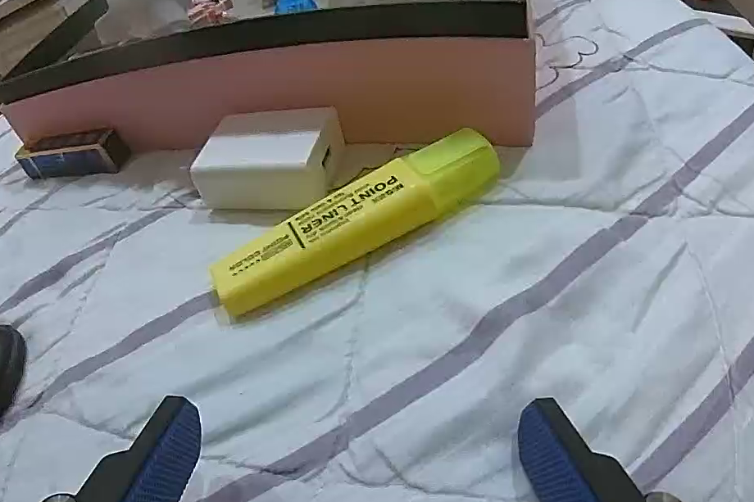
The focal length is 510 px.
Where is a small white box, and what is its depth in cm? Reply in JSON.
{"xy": [264, 158], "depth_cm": 17.7}
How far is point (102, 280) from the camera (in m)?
0.18
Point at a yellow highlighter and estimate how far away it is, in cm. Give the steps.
Position in the image: (409, 192)
Edges: (215, 289), (493, 149)
Apparent span = sqrt((493 - 215)^2 + (289 - 149)^2) = 311 px
Real span ≈ 10.2 cm
Depth = focal length * real span / apparent span = 510 * 10.2 / 311 = 16.7 cm
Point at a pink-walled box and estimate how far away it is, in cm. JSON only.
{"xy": [441, 62], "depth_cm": 16.4}
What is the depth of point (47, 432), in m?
0.14
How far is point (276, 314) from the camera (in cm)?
15.6
